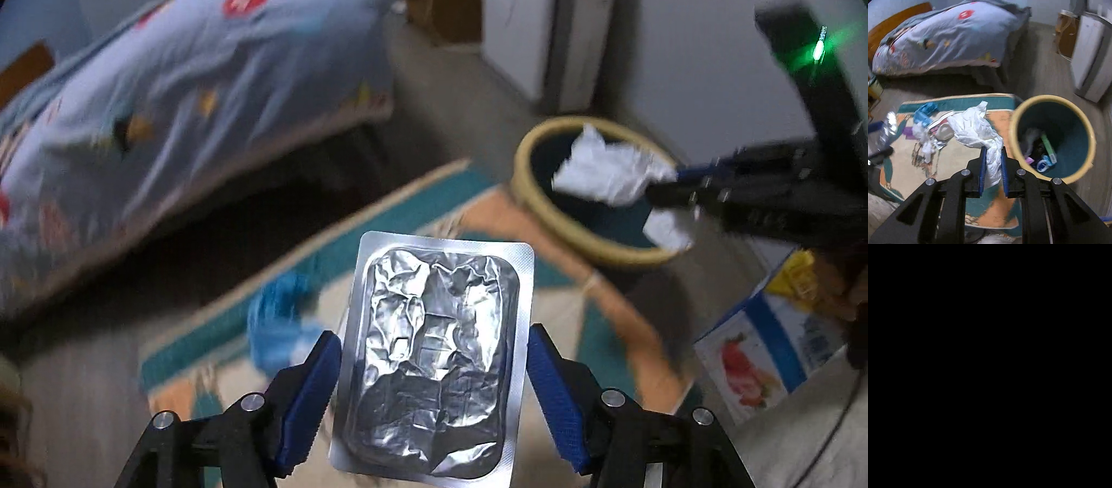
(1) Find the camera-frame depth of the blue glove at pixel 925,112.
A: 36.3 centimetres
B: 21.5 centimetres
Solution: A
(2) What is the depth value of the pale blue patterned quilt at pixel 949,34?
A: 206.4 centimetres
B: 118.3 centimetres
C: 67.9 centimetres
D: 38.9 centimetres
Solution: D
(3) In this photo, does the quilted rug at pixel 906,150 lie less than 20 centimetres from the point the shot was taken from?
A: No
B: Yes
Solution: A
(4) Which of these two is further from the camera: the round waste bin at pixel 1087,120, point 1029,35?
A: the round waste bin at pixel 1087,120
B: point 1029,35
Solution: B
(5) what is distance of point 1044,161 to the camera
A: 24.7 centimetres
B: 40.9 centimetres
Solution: B
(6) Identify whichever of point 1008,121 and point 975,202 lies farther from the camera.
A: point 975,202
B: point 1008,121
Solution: B
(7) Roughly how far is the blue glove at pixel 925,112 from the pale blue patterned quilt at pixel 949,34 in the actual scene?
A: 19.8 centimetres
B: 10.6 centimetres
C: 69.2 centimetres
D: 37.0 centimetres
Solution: D
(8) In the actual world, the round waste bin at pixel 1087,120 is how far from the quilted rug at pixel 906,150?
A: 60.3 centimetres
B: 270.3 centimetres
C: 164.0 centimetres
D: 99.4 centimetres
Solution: A
